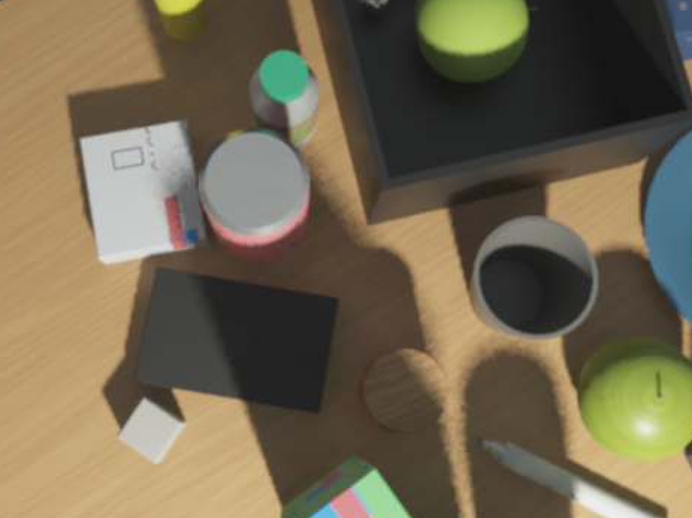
> what is distance of the surface at (625, 151) to the camera
[A] 0.711 metres [B] 0.396 metres
A
> Which object has the greater depth, the surface at (12, 287) or the can at (256, 194)?
[A] the surface at (12, 287) [B] the can at (256, 194)
A
> What is the Euclidean distance between the can at (256, 194) and the box at (144, 191)?
[A] 0.124 metres [B] 0.240 metres [C] 0.464 metres [D] 0.897 metres
A
> How much is the distance from the surface at (135, 373) to the surface at (217, 327)?
[A] 0.270 metres [B] 0.062 metres [C] 0.130 metres [D] 0.030 metres
B
> How far is the box at (144, 191) from where the picture was taken?
[A] 0.725 metres [B] 0.211 metres [C] 0.319 metres [D] 0.481 metres
A
